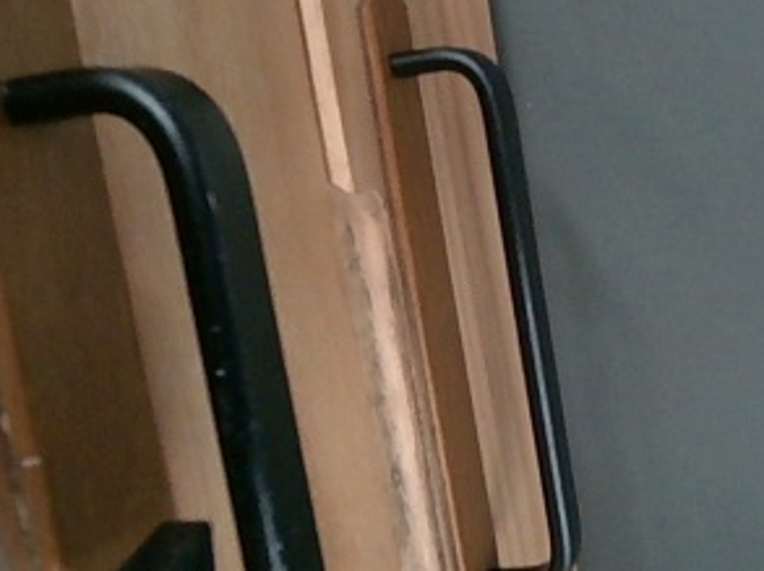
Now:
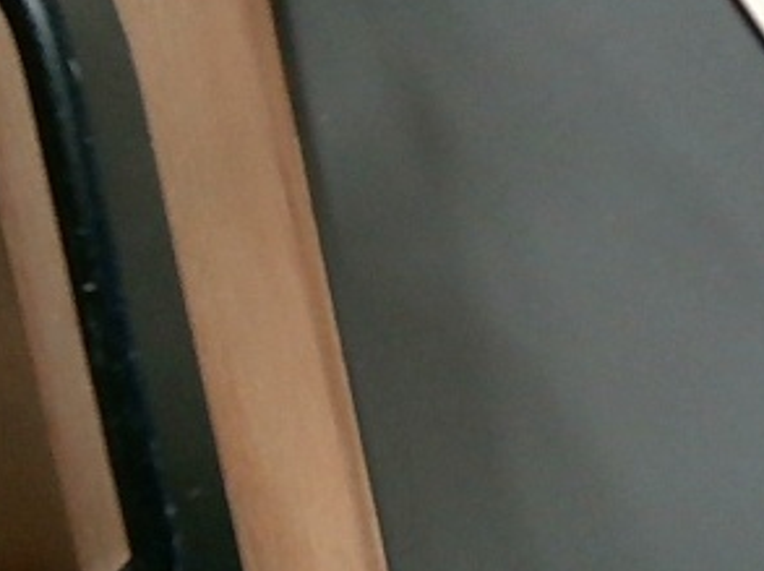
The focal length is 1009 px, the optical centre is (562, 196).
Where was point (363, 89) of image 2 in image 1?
[574, 80]
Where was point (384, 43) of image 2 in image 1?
[597, 35]
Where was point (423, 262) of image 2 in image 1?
[626, 248]
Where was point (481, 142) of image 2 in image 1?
[690, 134]
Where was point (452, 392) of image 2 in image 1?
[648, 373]
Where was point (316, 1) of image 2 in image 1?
out of view
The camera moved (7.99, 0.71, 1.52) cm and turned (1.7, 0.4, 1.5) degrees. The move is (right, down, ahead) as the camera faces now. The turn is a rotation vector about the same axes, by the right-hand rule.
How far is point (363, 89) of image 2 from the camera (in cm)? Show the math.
In image 1: (574, 80)
Lens distortion: small
Without the rotation = (574, 80) rotated by (-1.7, -0.4, -1.5) degrees = (564, 110)
Shift in x = 564 - 363 = 201 px
Pixels from centre = 564 - 562 = 2 px
Depth = (focal length × move right - pixels from centre × move ahead) / shift = (1009 × 7.99 - 2 × 1.52) / 201 = (8061.91 - 3.04) / 201 = 8058.87 / 201 = 40.1 cm
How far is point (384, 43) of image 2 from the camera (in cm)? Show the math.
In image 1: (597, 35)
Lens distortion: small
Without the rotation = (597, 35) rotated by (-1.7, -0.4, -1.5) degrees = (586, 65)
Shift in x = 586 - 384 = 202 px
Pixels from centre = 586 - 562 = 24 px
Depth = (focal length × move right - pixels from centre × move ahead) / shift = (1009 × 7.99 - 24 × 1.52) / 202 = (8061.91 - 36.48) / 202 = 8025.43 / 202 = 39.7 cm
